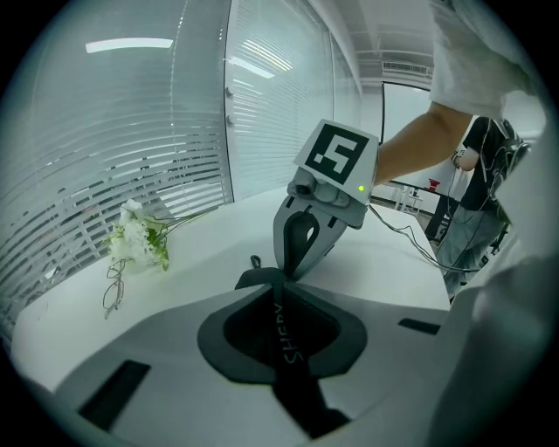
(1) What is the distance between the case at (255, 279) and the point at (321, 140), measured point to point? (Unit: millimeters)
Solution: Around 157 mm.
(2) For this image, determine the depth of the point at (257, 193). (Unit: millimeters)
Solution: Its depth is about 549 mm.
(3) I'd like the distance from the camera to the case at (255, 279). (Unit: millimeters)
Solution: Depth: 124 mm.
